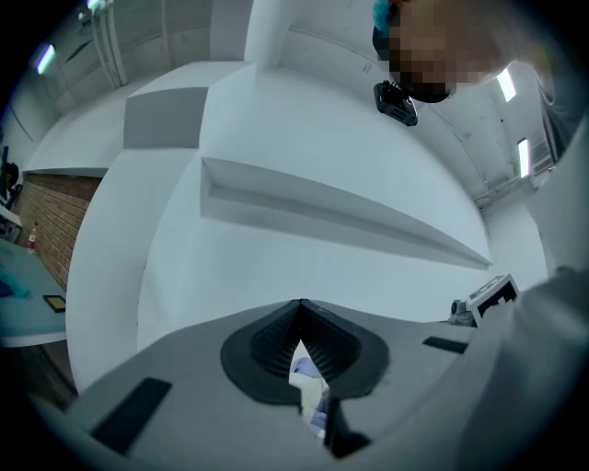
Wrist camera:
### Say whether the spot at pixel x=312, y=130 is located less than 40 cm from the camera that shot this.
no

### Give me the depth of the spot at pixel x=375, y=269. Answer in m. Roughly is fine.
0.60 m

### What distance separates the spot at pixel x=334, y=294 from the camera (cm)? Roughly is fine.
51 cm

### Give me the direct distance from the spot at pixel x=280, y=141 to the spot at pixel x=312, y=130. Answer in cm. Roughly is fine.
20 cm

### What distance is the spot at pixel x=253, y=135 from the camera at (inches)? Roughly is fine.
17 in

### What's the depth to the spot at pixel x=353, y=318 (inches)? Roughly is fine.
3 in

